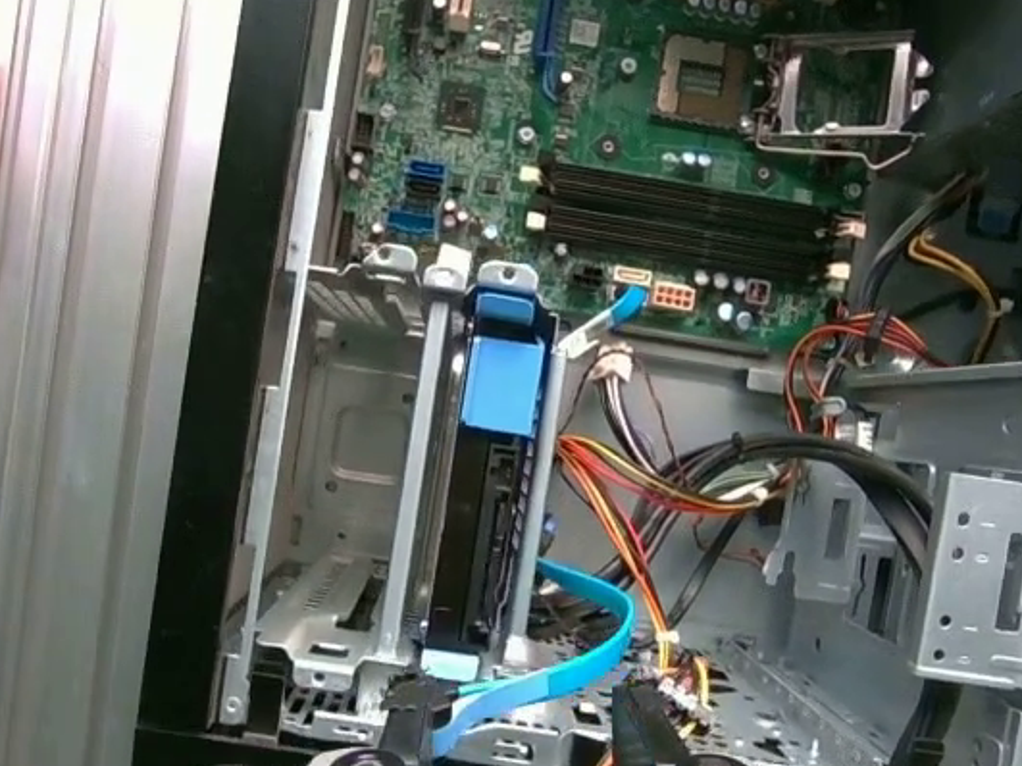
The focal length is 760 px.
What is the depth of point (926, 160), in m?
0.348
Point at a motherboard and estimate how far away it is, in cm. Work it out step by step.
Position in the image: (553, 118)
Endpoints: (363, 82), (866, 165)
Span in the image = √((866 − 363)² + (165 − 82)²) = 510 px
Actual span ≈ 24.4 cm
Depth = focal length × actual span / span in the image = 760 × 24.4 / 510 = 36.4 cm
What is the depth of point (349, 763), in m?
0.108
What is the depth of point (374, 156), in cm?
35.9
